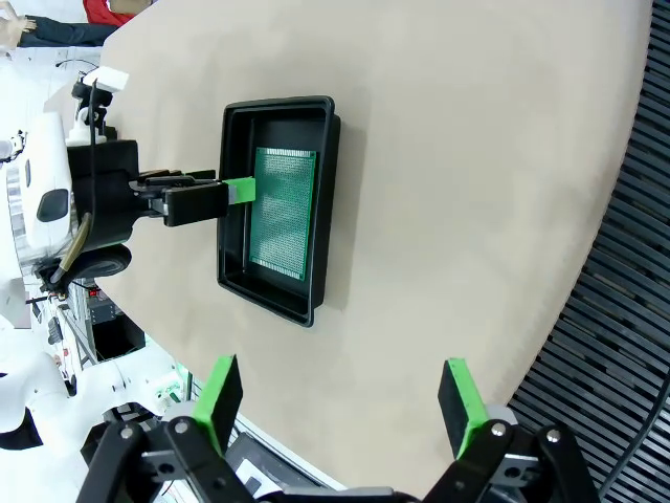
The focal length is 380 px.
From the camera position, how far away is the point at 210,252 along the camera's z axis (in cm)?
44.1

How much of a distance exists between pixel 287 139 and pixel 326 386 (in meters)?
0.24

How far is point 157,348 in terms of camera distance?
0.85 metres

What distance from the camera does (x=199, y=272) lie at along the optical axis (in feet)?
1.53

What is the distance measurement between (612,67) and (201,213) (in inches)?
12.41

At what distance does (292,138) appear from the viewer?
1.095 feet

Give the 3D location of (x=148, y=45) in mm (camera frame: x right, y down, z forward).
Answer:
(-314, -361, 500)

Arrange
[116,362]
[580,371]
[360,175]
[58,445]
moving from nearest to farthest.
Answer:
1. [580,371]
2. [360,175]
3. [58,445]
4. [116,362]

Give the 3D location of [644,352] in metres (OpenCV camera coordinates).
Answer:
(0.186, 0.055, 0.165)

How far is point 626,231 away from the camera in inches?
6.66

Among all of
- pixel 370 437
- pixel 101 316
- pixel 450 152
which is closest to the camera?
pixel 450 152

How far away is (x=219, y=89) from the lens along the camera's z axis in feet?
1.29

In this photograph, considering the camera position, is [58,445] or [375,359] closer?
[375,359]

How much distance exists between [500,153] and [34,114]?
3489 millimetres

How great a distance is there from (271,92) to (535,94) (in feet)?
0.81

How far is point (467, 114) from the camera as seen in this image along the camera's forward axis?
9.25 inches

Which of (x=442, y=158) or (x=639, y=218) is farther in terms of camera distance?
(x=442, y=158)

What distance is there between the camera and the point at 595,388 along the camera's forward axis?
186mm

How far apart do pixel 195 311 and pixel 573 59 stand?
0.50 meters

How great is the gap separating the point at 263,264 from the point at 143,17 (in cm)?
53.3

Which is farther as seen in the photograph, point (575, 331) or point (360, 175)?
point (360, 175)

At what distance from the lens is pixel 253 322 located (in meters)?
0.41

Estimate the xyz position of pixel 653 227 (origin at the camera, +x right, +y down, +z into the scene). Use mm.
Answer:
(182, -19, 157)
